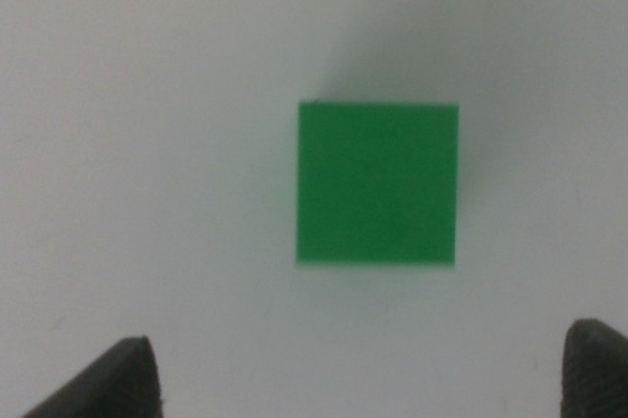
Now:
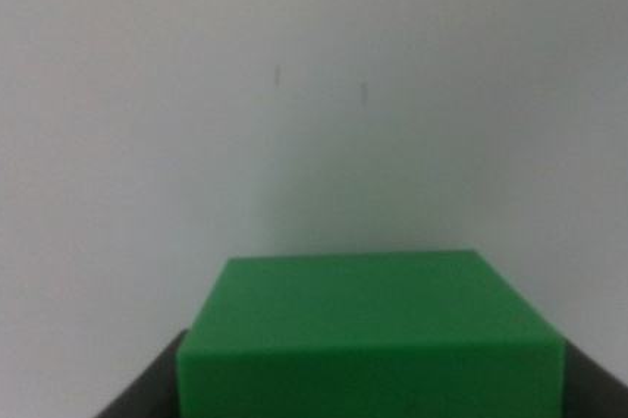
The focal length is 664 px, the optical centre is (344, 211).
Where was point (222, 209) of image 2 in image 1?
[276, 180]
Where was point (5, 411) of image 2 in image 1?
[146, 301]
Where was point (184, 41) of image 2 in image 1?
[258, 87]
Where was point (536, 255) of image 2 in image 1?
[460, 210]
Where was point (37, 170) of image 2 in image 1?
[175, 157]
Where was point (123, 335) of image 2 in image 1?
[218, 254]
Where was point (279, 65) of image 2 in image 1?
[310, 100]
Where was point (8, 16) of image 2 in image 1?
[166, 74]
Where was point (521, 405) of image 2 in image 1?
moved
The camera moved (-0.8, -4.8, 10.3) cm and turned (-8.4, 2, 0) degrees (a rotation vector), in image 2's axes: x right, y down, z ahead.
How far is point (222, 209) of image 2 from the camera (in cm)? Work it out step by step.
Same point in image 1: (276, 180)
Lens distortion: small
Corrected for the turn = (276, 180) rotated by (8.4, -2, 0) degrees = (251, 81)
Parallax in y = 81 - 209 = -128 px
Pixels from centre = 81 - 211 = -130 px
Depth = (focal length × move down - pixels from centre × move ahead) / parallax = (664 × (-4.8) - (-130) × 10.3) / (-128) = (-3187.2 - (-1339)) / (-128) = -1848.2 / (-128) = 14.4 cm
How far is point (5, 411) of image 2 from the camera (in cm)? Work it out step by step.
Same point in image 1: (146, 301)
Lens distortion: small
Corrected for the turn = (146, 301) rotated by (8.4, -2, 0) degrees = (122, 204)
Parallax in y = 204 - 411 = -207 px
Pixels from centre = 204 - 211 = -7 px
Depth = (focal length × move down - pixels from centre × move ahead) / parallax = (664 × (-4.8) - (-7) × 10.3) / (-207) = (-3187.2 - (-72.1)) / (-207) = -3115.1 / (-207) = 15.0 cm
